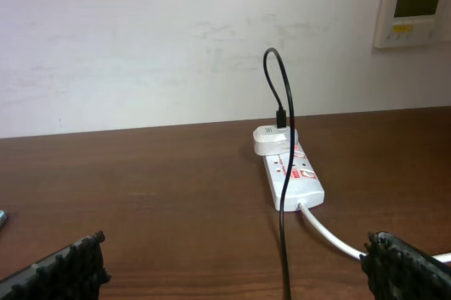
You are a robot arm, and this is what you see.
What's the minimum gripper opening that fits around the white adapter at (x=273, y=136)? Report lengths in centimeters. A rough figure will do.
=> About 5 cm.
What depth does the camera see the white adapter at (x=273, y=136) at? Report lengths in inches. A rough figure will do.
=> About 17 in.
